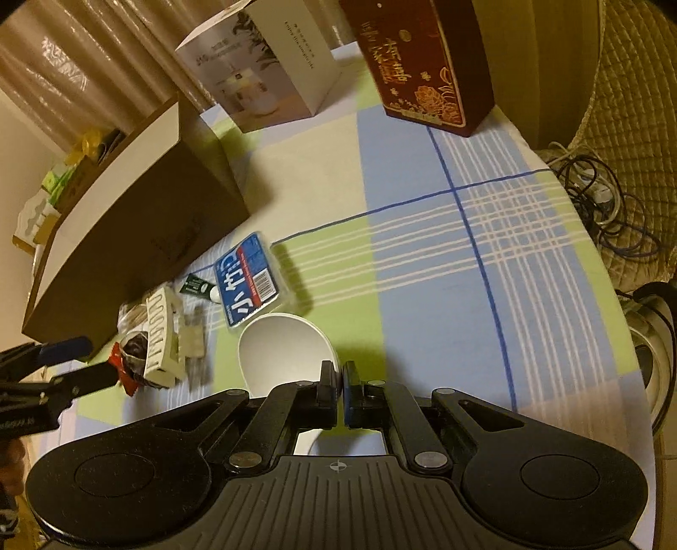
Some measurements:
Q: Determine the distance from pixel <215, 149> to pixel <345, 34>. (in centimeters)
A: 120.7 centimeters
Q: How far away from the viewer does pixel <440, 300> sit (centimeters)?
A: 20.4 centimeters
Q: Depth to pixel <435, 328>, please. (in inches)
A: 7.7 inches
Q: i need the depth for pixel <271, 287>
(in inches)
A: 8.9 inches
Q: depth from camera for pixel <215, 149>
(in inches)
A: 14.2 inches
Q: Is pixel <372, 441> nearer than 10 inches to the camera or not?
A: yep
